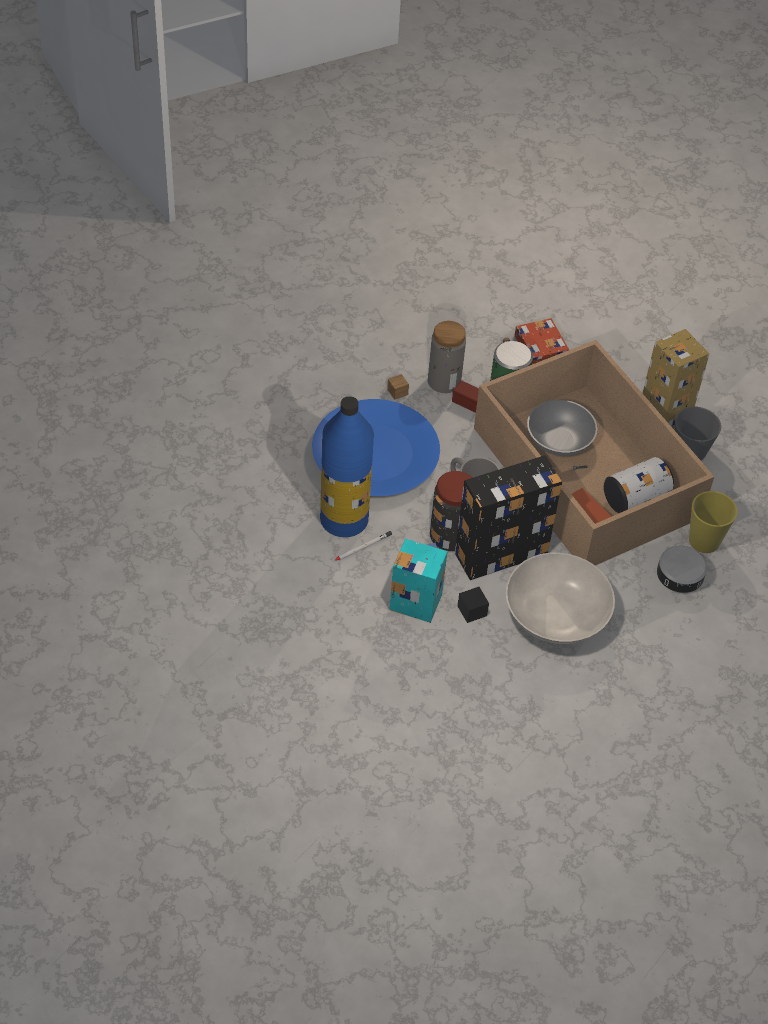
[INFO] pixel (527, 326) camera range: 3.36 m.
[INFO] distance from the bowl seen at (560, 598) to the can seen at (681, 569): 0.22 m.
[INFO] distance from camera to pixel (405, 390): 3.25 m.
